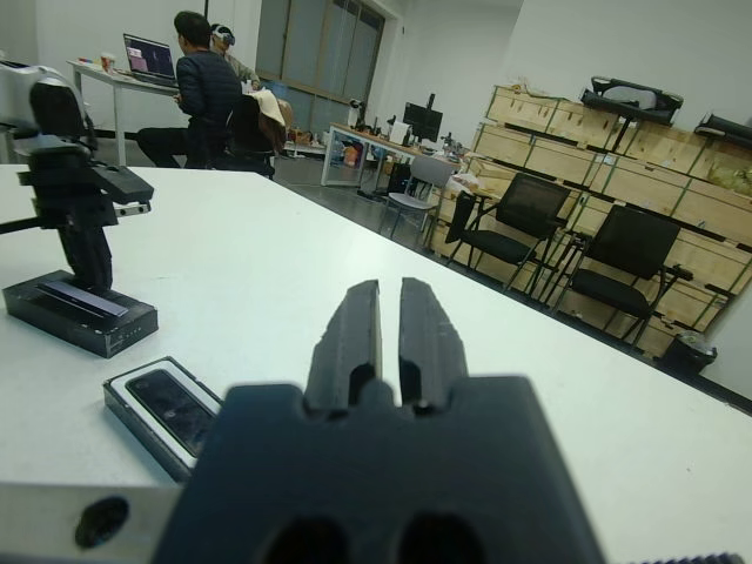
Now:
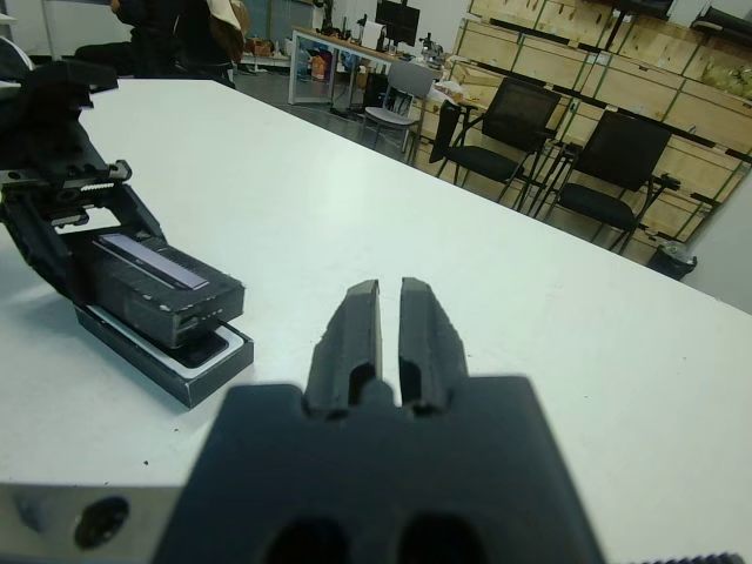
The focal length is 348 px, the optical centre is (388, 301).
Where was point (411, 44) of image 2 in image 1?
[434, 140]
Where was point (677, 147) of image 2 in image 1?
[687, 240]
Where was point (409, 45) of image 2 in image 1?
[432, 141]
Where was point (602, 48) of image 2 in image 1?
[609, 150]
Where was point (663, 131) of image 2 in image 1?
[672, 224]
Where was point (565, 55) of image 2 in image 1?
[574, 155]
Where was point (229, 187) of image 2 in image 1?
[255, 271]
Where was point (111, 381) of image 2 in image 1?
[120, 457]
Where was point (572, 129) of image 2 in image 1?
[582, 220]
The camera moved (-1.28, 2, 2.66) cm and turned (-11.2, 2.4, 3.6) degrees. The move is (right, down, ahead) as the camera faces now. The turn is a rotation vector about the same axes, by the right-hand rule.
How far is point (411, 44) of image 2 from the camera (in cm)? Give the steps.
Match in image 1: (434, 140)
Lens distortion: small
With the camera's turn undone = (434, 140) rotated by (11.2, -2.4, -3.6) degrees = (410, 46)
Parallax in y = 46 - 44 = 2 px, too small to triangulate
Estimated depth ≈ 365.1 cm
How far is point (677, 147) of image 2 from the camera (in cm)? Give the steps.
Match in image 1: (687, 240)
Lens distortion: small
With the camera's turn undone = (687, 240) rotated by (11.2, -2.4, -3.6) degrees = (673, 151)
Parallax in x = 673 - 677 = -4 px, too small to triangulate
Estimated depth ≈ 211.9 cm
